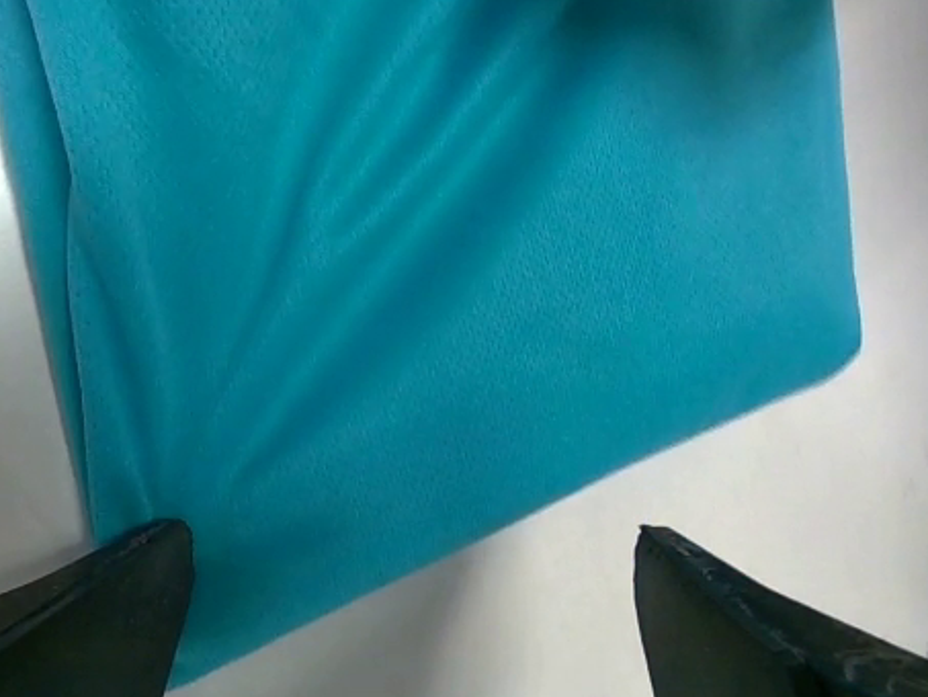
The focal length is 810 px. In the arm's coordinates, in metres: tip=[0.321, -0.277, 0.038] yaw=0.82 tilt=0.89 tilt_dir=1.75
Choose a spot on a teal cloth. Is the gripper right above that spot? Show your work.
Teal cloth: at (412, 240)
Going straight down, the gripper lands at: (338, 512)
Error right in the picture ≈ 0.018 m
Error up in the picture ≈ 0.057 m
Picture right, in the arm's axes = (cos(yaw), sin(yaw)) = (cos(0.82), sin(0.82)) = (0.682, 0.731)
Picture up, in the arm's axes = (-sin(yaw), cos(yaw)) = (-0.731, 0.682)
Move = error right * picture right + error up * picture up = 0.018 * (0.682, 0.731) + 0.057 * (-0.731, 0.682) = (-0.029, 0.052) m
Goal = tip + move = (0.321, -0.277) + (-0.029, 0.052) = (0.292, -0.225) m
Length of the move = sqrt((-0.029)^2 + 0.052^2) = 0.060 m
Lined up (within 0.02 m)? 0.060 >= 0.02, so no
